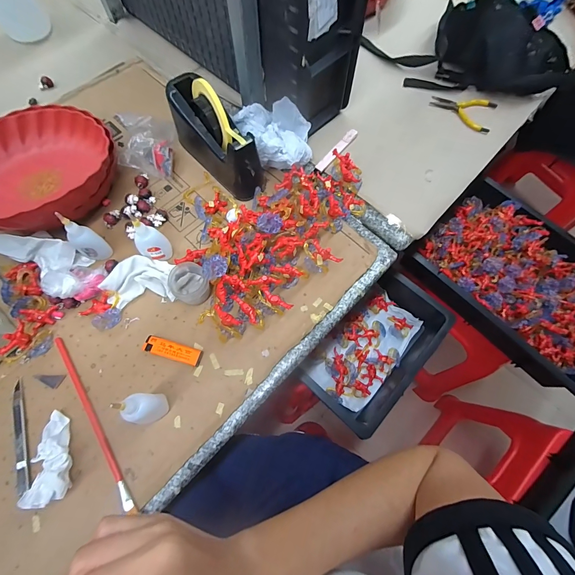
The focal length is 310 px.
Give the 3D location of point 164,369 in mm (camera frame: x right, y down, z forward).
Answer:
(-173, 115, 436)

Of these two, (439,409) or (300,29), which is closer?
(300,29)

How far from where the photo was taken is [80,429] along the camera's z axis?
408mm

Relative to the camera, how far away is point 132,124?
542mm

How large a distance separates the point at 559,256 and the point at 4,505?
3.575ft

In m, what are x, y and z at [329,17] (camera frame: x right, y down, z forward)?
(0.060, -0.381, 0.437)

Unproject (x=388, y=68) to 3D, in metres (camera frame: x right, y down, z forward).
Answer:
(0.218, -0.471, 0.665)

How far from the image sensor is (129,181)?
1.878ft

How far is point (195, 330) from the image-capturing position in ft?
1.492

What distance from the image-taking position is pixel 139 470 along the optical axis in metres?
0.390

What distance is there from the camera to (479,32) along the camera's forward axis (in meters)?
0.622

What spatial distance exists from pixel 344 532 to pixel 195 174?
22.76 inches

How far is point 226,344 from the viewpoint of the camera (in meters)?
0.444

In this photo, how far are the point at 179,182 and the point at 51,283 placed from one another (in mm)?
260

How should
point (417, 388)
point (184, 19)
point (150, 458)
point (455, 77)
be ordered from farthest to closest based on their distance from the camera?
point (417, 388) > point (455, 77) > point (184, 19) > point (150, 458)

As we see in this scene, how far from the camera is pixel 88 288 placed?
455 mm

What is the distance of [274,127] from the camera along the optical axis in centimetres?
51.3

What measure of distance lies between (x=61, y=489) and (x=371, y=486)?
355mm

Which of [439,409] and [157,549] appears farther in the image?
[439,409]

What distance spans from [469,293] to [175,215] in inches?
24.29

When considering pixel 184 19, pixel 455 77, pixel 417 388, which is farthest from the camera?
pixel 417 388

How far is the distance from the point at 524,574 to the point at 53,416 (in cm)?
49.5
